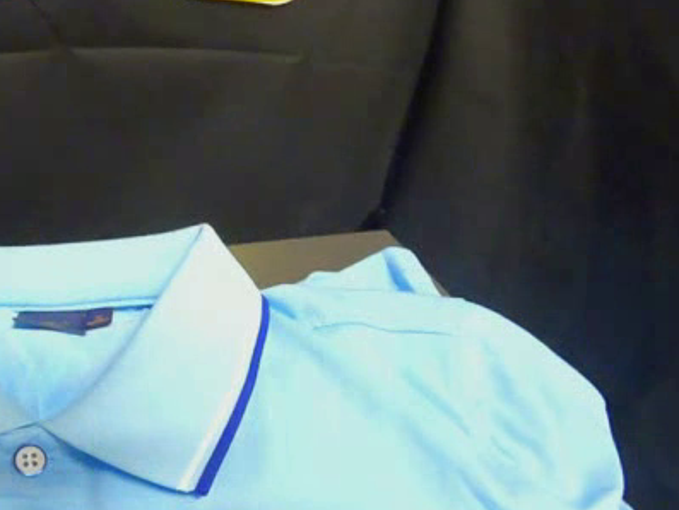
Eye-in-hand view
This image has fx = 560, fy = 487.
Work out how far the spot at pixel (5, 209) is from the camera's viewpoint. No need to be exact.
59 cm, roughly.

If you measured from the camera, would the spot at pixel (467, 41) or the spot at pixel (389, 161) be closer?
The nearer one is the spot at pixel (467, 41).

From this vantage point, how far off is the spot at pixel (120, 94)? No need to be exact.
60 cm from the camera.

